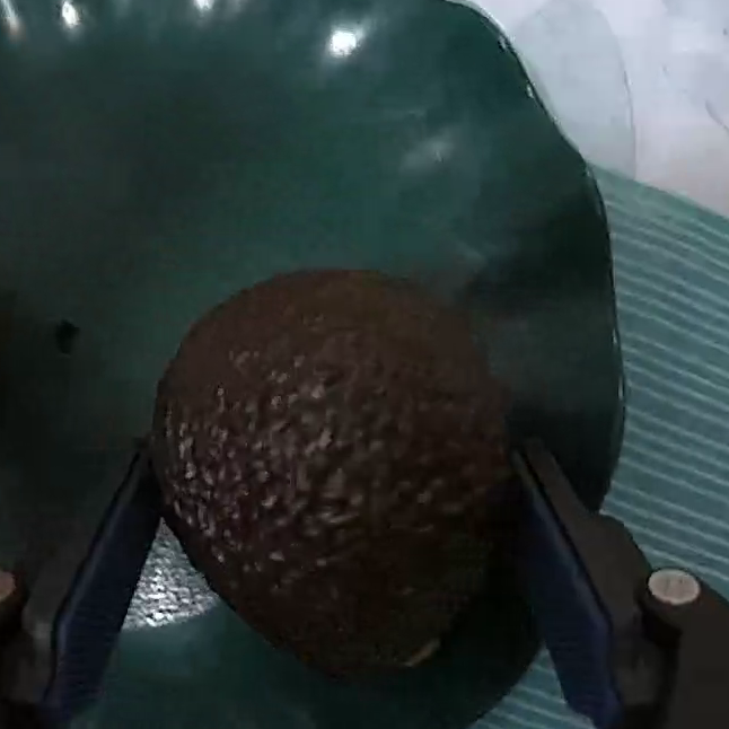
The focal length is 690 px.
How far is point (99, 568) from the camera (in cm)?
7.8
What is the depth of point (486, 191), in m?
0.144
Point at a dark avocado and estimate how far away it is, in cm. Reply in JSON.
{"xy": [332, 488], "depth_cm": 8.5}
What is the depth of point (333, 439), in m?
0.086
